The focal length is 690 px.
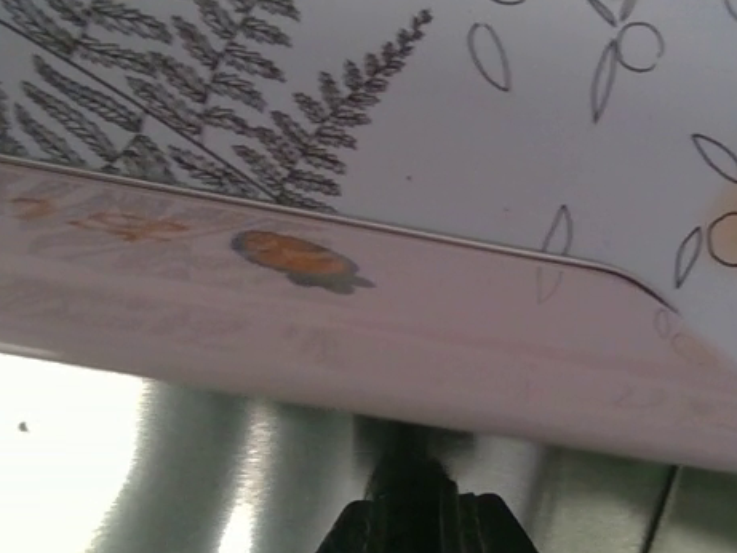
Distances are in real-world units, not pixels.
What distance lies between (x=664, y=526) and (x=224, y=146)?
95 millimetres

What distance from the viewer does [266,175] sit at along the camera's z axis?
0.329ft

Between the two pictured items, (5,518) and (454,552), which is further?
(5,518)

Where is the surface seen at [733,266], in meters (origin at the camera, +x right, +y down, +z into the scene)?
(0.056, -0.002, 0.102)

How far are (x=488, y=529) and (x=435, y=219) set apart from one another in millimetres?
44

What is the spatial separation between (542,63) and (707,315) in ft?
0.154

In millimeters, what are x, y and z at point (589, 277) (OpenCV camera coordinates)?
(33, 0, 101)

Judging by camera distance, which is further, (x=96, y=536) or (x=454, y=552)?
(x=96, y=536)

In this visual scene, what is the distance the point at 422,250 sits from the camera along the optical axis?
98 mm

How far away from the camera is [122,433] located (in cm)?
10.9

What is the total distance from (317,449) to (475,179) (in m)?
0.049

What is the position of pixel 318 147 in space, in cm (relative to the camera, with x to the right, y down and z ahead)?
(-0.7, -1.8, 9.9)

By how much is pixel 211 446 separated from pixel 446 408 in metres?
0.071

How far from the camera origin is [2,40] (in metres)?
0.096

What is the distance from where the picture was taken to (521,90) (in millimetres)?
96

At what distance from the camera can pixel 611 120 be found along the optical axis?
0.317 ft

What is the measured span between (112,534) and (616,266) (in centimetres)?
9.1

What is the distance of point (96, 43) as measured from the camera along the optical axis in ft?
0.316

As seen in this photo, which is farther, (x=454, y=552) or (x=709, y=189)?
(x=709, y=189)

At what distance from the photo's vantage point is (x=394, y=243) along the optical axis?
0.097 meters

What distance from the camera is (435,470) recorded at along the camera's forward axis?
4.31 inches
